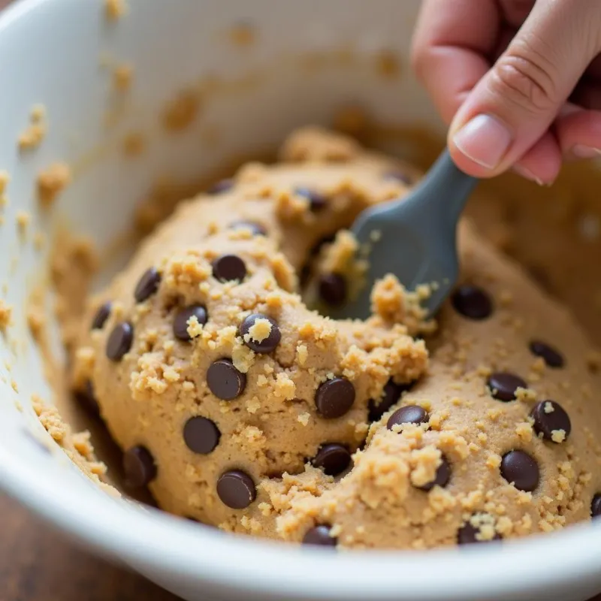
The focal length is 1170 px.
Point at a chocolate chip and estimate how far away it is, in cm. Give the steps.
Location: (386, 399)
Edge pixels: (368, 418), (412, 382)
Apparent span = √((412 - 368)² + (418 - 382)²) = 57 px
True span ≈ 1.6 cm
Depth = focal length · true span / apparent span = 1170 · 1.6 / 57 = 32.8 cm
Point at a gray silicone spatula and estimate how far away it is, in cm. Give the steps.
Location: (414, 237)
Edge pixels: (358, 318), (459, 170)
Apparent span = √((459 - 358)² + (318 - 170)²) = 179 px
True span ≈ 5.4 cm
Depth = focal length · true span / apparent span = 1170 · 5.4 / 179 = 35.3 cm
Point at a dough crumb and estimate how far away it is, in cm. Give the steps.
Location: (34, 130)
Edge pixels: (24, 151), (43, 106)
Apparent span = √((43 - 24)² + (151 - 106)²) = 49 px
True span ≈ 1.5 cm
Depth = focal length · true span / apparent span = 1170 · 1.5 / 49 = 35.8 cm
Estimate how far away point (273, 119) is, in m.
0.416
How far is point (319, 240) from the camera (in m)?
0.372
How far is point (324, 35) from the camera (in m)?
0.401
